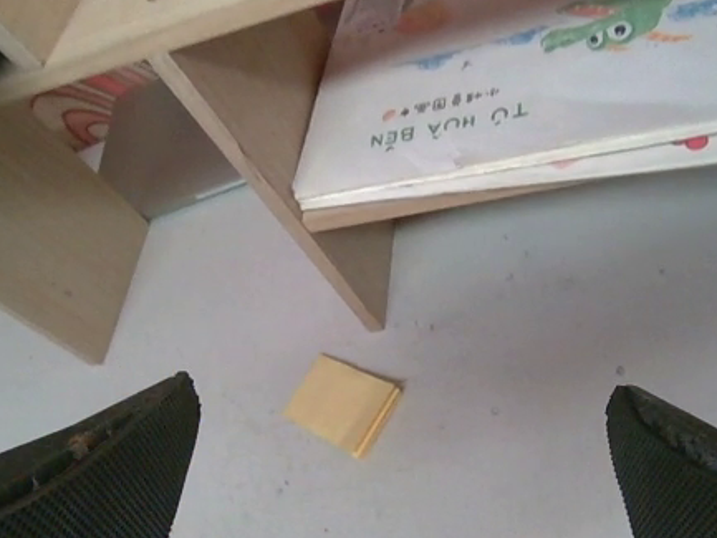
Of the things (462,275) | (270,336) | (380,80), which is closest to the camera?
(380,80)

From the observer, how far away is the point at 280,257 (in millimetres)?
539

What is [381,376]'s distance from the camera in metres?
0.435

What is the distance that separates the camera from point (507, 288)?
1.421ft

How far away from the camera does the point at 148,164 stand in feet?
2.195

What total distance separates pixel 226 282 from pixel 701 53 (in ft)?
1.256

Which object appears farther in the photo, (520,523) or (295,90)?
(295,90)

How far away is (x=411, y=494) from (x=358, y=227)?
17.4 cm

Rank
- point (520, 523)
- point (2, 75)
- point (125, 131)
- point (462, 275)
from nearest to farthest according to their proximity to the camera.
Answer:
1. point (2, 75)
2. point (520, 523)
3. point (462, 275)
4. point (125, 131)

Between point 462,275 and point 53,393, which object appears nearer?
point 462,275

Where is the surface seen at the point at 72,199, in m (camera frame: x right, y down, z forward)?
(-0.231, -0.055, 0.553)

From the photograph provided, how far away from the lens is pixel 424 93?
0.360 m

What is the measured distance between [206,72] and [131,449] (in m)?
0.226

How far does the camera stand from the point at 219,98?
1.028 ft

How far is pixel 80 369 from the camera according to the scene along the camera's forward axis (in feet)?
1.839

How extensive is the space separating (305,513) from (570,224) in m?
0.259

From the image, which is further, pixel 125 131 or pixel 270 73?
pixel 125 131

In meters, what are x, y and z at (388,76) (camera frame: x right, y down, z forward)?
(0.018, -0.109, 0.382)

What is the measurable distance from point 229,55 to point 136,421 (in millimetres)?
245

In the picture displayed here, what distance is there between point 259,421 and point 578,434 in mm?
217

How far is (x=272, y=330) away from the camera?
0.498 m

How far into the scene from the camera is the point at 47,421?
542 millimetres

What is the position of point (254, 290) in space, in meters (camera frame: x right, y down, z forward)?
(-0.082, 0.018, 0.530)
